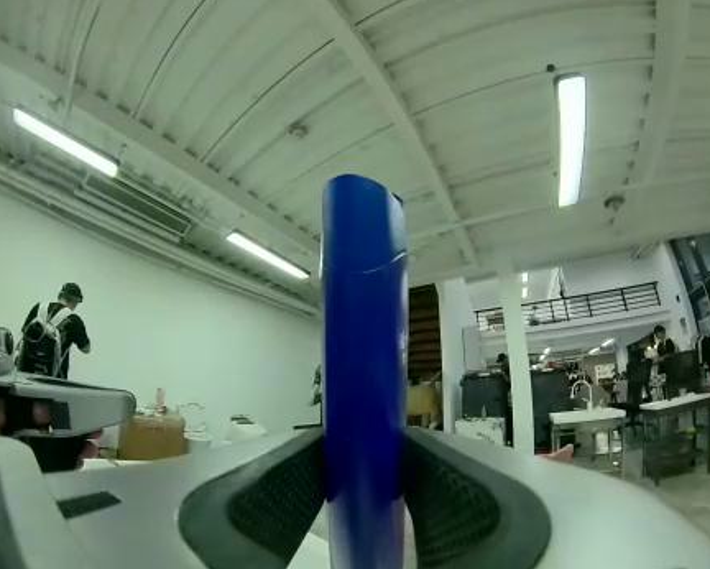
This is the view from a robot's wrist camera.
In camera coordinates, the spot at pixel column 311, row 235 has a depth of 3.1 m.
Taking depth into account, the spot at pixel column 248, row 352 and the spot at pixel column 275, row 349 are 0.6 m apart.
The spot at pixel column 590, row 337 and the spot at pixel column 311, row 226 are 8.7 m apart.
Between the spot at pixel column 311, row 226 and the spot at pixel column 275, row 349, the more distant from the lens is the spot at pixel column 275, row 349.
The depth of the spot at pixel column 209, row 221 is 2.8 m.
The range from the camera to the spot at pixel column 248, row 352 is 3.9 m.
The vector from the spot at pixel column 336, row 81 to the spot at pixel column 311, row 235 has a length of 1.9 m.
The spot at pixel column 336, row 81 sits 1.4 m from the camera.
